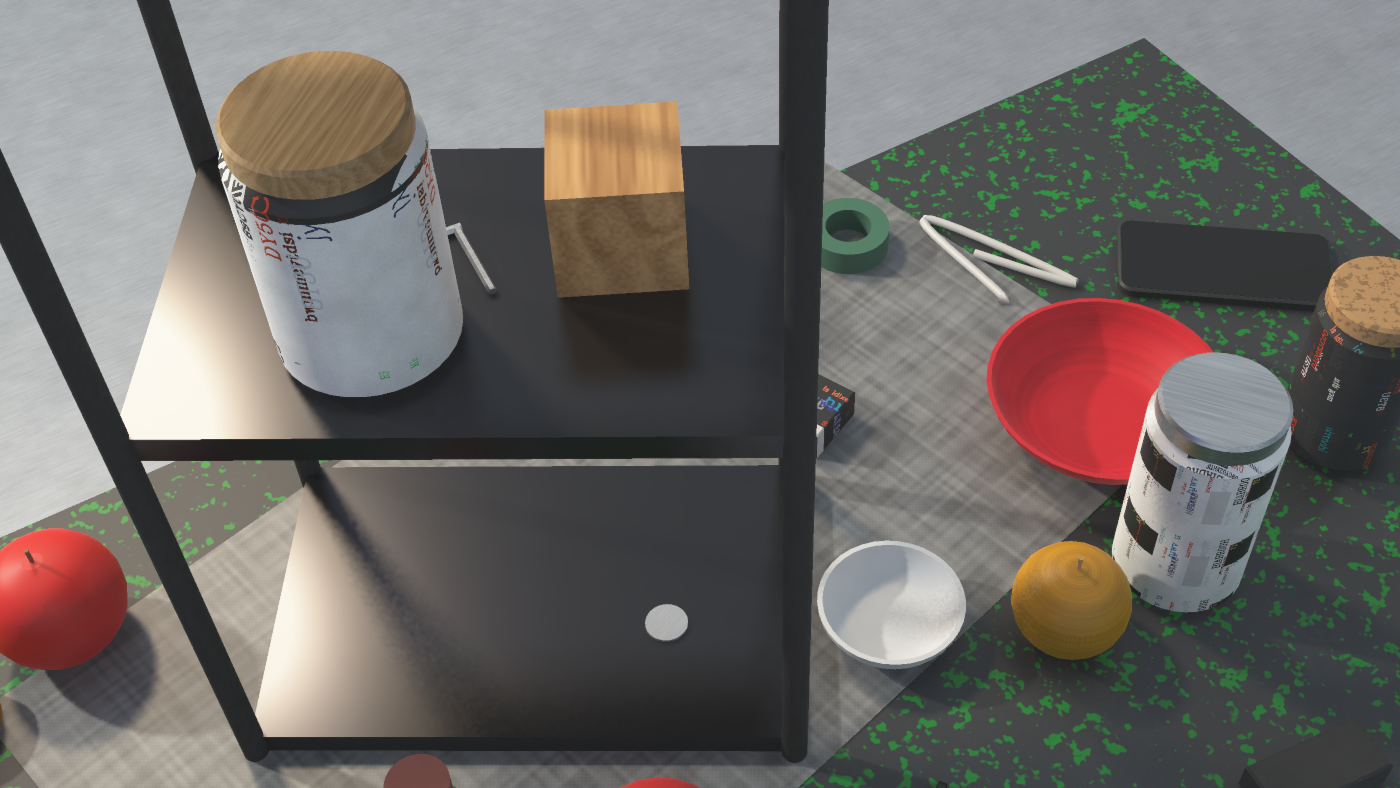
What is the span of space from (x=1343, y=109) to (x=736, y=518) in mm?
1842

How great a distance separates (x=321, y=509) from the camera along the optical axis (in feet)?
3.410

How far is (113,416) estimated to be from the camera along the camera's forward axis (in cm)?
72.7

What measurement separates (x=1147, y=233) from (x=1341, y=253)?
13.2cm

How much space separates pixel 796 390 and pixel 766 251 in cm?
12.6

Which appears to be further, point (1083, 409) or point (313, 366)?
point (1083, 409)

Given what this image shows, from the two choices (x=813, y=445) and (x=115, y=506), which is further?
(x=115, y=506)

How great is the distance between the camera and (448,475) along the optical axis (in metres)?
1.053

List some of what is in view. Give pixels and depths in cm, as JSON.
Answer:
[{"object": "jar", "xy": [1350, 368], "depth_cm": 98.2}, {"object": "bowl", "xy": [1084, 382], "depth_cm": 110.0}]

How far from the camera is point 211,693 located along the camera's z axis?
3.198 feet

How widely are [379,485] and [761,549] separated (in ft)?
0.784

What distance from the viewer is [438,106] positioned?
102.70 inches

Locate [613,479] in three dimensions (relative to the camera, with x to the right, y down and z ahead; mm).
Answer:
(-53, 52, 1047)

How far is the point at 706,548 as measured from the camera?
1011 mm

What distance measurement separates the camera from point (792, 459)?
734mm

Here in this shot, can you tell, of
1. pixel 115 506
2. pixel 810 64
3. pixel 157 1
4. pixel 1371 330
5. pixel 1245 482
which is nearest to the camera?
pixel 810 64

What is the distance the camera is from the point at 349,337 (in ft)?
2.355

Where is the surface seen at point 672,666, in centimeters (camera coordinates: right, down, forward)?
(-1.5, 15.3, 95.9)
